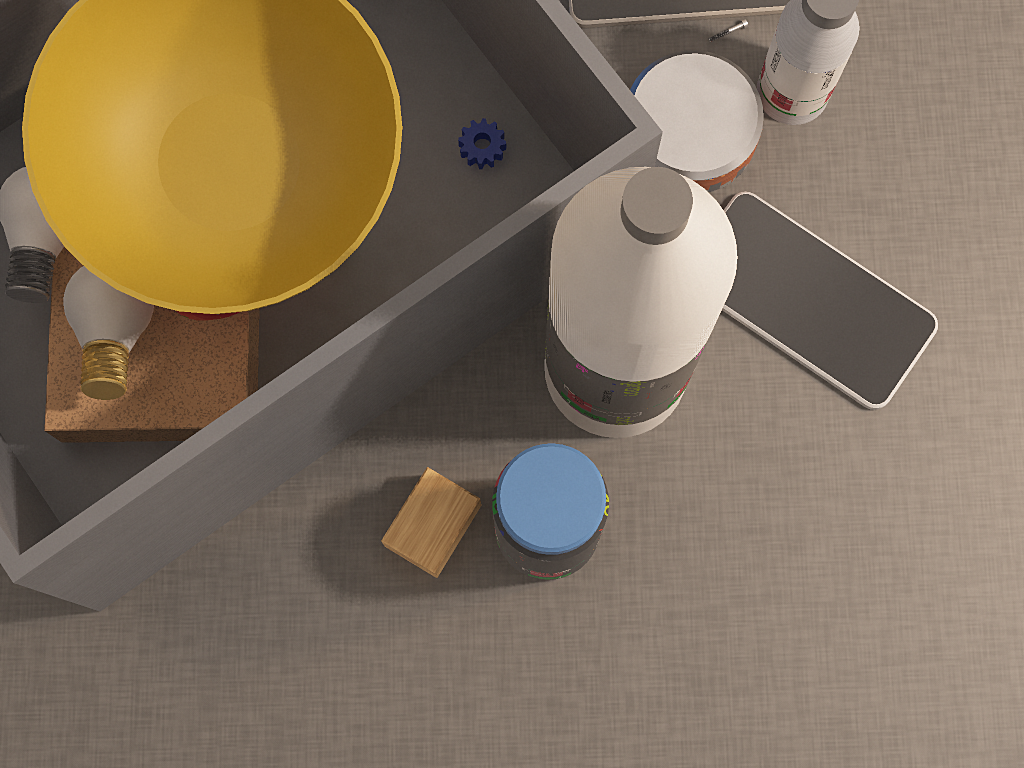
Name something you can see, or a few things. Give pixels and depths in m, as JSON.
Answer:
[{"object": "bulb", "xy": [27, 241], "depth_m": 0.940}, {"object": "bowl", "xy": [212, 145], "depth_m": 0.901}]

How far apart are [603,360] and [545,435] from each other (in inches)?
7.39

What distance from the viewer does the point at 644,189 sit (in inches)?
27.41

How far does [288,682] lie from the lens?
0.958 meters

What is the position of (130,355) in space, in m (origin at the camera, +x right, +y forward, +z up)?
(-0.224, 0.959, 0.017)

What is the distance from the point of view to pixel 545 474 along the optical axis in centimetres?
85.8

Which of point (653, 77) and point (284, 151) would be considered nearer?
point (284, 151)

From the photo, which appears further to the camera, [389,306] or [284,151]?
[284,151]

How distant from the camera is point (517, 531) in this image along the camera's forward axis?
0.852m

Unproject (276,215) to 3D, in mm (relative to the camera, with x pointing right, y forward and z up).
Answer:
(-130, 898, 93)

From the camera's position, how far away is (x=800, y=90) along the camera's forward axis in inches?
38.58

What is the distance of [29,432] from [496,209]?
1.037 ft

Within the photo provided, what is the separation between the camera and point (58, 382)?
3.135 ft

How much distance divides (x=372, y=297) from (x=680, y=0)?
0.275 meters

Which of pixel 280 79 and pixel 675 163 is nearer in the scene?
pixel 280 79

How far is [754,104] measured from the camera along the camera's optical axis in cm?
99.8

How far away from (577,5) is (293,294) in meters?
0.331

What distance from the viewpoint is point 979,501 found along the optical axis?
97.9 centimetres
